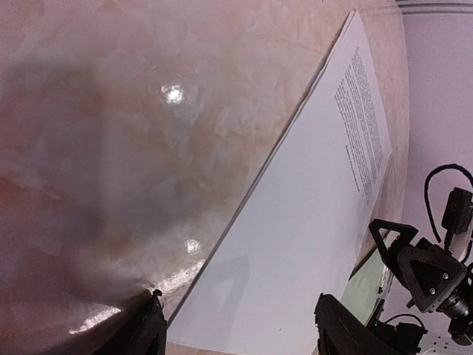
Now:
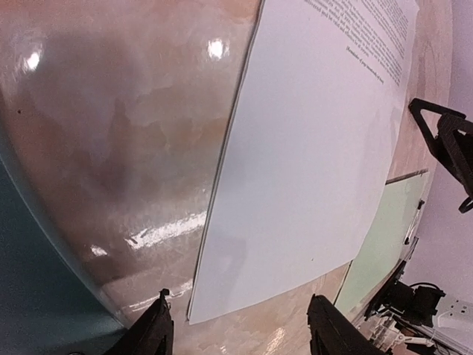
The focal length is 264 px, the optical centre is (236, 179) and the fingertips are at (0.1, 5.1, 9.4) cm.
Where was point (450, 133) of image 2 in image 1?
[407, 262]
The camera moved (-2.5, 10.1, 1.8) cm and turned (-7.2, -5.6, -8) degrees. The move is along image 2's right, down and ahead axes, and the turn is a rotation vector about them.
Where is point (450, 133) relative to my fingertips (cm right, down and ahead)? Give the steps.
Match in image 1: (407, 262)
Lens distortion: too large to triangulate
Depth by eye ≈ 16.8 cm
Right of the camera ≈ 17.9 cm
Down from the camera ≈ -3.8 cm
Offset = (right, down, depth) − fingertips = (17.9, -3.8, 16.8) − (0.1, 5.1, 9.4) = (17.8, -8.9, 7.4) cm
Between the fingers? no
